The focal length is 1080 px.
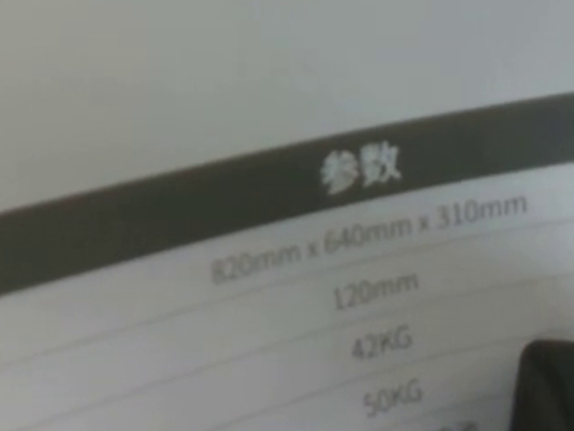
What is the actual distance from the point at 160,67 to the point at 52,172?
15 millimetres

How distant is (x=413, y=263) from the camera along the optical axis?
0.125m

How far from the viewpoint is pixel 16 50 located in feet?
0.344

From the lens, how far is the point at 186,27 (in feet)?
0.359

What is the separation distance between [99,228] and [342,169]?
0.028m

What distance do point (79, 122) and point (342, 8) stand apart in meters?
0.031

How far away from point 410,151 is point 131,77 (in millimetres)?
34

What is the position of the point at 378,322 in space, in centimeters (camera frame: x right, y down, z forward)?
(1.0, 1.2, 12.4)

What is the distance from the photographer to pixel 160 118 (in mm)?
109

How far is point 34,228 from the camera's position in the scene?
0.106 meters

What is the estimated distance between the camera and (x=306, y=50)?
4.52 inches

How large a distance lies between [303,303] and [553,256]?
3.1cm

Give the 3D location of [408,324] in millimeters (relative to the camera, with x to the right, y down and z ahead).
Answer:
(14, 12, 126)

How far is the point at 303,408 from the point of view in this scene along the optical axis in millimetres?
121

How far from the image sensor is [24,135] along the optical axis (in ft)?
0.345

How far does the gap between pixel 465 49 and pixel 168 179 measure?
0.038m

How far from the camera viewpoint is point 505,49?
12.6cm

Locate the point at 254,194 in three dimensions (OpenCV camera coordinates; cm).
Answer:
(-0.3, -0.2, 11.5)
